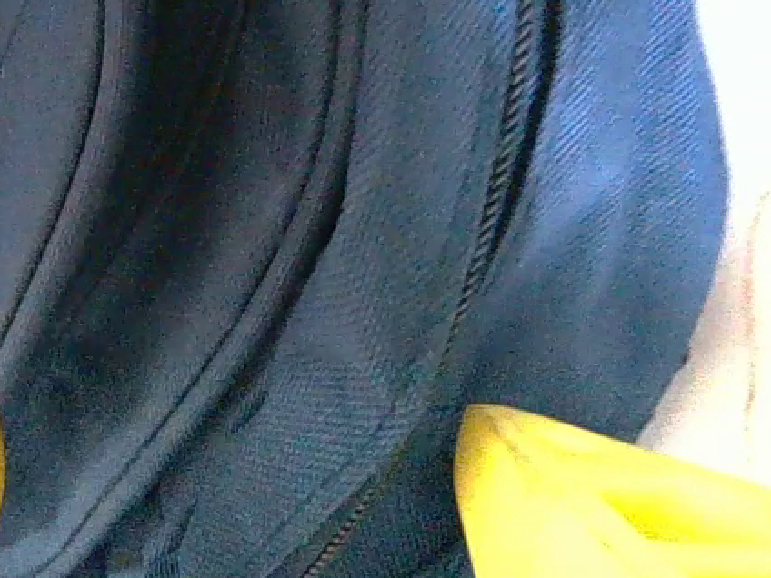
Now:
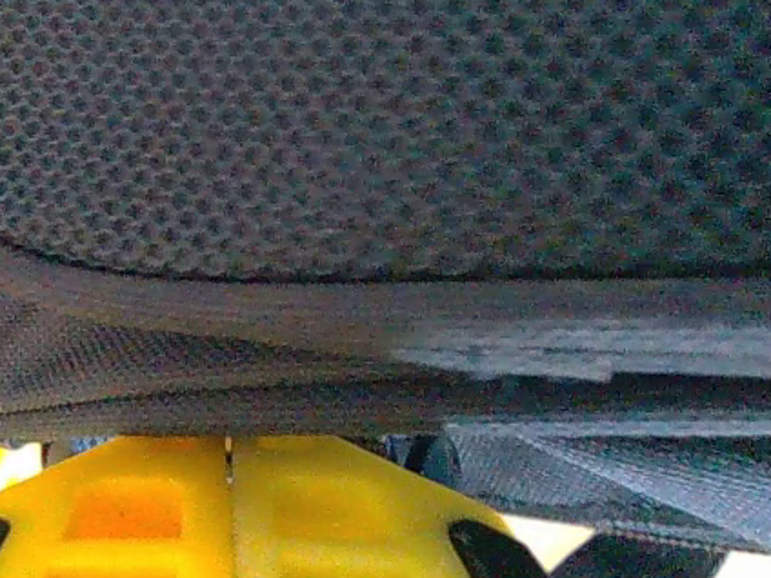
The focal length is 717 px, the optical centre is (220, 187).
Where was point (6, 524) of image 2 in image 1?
on the gripper
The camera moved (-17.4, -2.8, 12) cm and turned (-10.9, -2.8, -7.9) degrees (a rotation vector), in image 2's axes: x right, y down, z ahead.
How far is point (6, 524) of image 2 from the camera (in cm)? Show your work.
Match in image 1: it moves with the camera, so can't triangulate
Depth ≈ 6.3 cm
